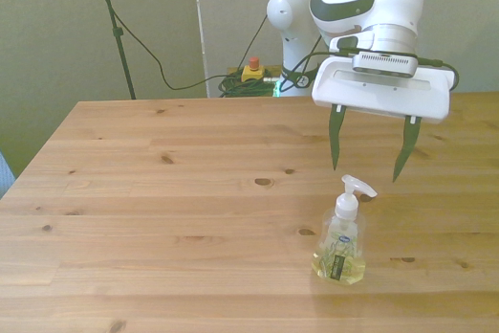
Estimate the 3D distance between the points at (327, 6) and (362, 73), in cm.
12.0
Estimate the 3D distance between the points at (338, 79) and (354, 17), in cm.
10.2
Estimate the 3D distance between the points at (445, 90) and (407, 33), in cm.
9.9
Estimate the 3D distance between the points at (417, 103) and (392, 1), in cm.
15.8
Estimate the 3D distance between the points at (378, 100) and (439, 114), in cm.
8.5
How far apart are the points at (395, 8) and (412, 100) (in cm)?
14.2
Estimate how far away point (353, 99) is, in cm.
57.3
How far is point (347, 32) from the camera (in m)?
0.63
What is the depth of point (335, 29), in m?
0.62
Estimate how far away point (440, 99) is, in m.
0.54
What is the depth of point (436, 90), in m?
0.54
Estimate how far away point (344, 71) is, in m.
0.59
